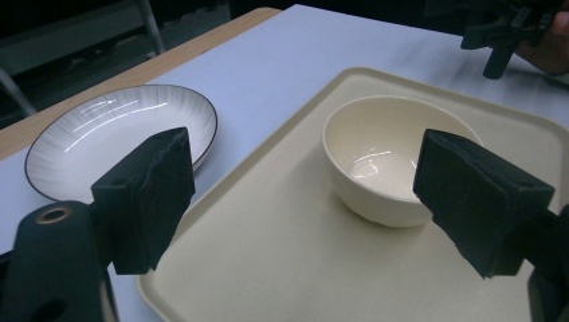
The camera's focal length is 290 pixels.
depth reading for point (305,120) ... 14 inches
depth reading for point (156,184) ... 3 inches
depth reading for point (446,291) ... 8 inches
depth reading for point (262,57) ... 18 inches
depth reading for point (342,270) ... 9 inches
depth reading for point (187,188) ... 4 inches
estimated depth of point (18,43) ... 51 inches
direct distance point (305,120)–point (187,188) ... 11 inches
